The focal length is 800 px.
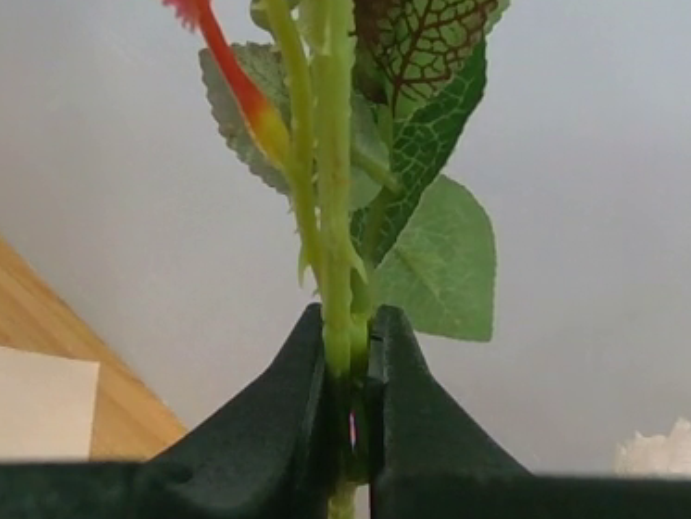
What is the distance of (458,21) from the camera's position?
4.22 inches

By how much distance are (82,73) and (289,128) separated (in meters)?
0.48

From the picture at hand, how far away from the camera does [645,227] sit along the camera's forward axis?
390mm

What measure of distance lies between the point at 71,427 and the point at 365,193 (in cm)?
54.0

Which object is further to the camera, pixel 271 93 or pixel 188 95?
pixel 188 95

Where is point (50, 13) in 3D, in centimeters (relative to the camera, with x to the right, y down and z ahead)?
(-19.4, -16.3, 52.9)

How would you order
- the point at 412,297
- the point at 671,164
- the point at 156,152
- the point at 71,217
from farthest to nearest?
the point at 71,217 → the point at 156,152 → the point at 671,164 → the point at 412,297

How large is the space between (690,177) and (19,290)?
50.9 cm

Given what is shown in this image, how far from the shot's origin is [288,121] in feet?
0.34

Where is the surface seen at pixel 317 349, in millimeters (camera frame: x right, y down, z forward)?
(-4, 13, 116)

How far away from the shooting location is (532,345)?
45.5 centimetres

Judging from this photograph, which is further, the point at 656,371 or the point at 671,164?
the point at 656,371

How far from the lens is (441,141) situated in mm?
119

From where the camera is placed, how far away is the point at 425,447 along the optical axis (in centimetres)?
8.2

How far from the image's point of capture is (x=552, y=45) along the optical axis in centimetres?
37.4

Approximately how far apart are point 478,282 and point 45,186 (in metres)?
0.53

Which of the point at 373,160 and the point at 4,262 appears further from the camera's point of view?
the point at 4,262

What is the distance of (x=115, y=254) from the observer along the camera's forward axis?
60.4cm

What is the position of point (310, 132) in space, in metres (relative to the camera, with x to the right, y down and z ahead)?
(-0.004, -0.016, 0.102)

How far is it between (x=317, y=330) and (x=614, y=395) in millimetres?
358

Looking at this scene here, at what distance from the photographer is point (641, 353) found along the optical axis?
0.42m

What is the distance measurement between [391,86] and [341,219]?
0.070ft

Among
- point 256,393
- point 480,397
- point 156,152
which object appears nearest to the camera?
point 256,393
